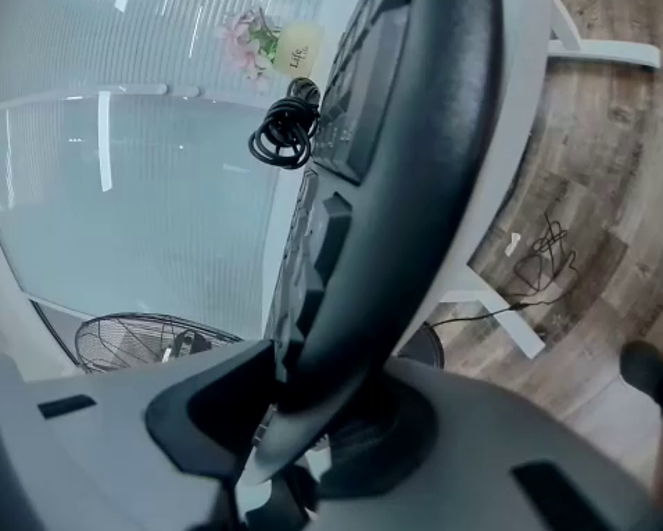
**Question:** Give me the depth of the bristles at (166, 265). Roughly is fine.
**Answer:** No bristles in view

**Question:** quick q: the point at (183, 265) farther from cam than the point at (285, 83)?
**Answer:** Yes

**Question:** Check whether the distance from the camera to the point at (205, 298) is below 200 cm.
**Answer:** Yes

**Question:** For this photo, is the flower pot at (296, 47) or the point at (461, 359) closer to the camera?
**Answer:** The flower pot at (296, 47)

